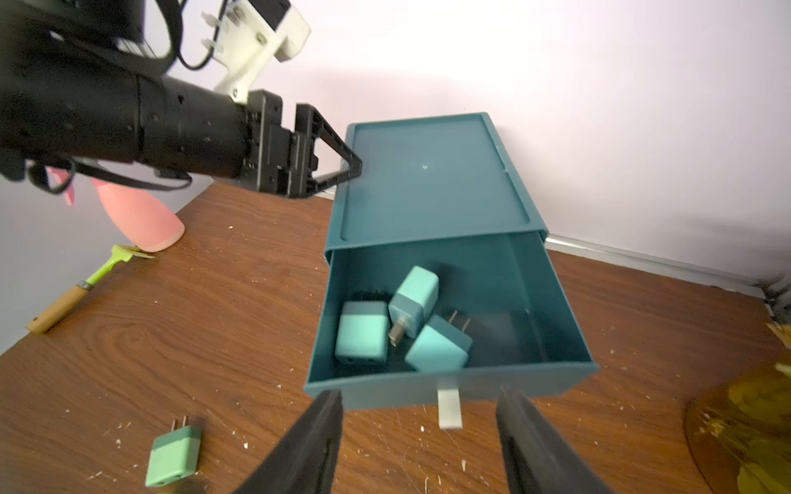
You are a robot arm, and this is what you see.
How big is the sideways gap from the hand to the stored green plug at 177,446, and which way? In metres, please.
Left 0.272 metres.
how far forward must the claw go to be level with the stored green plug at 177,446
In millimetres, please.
130 millimetres.
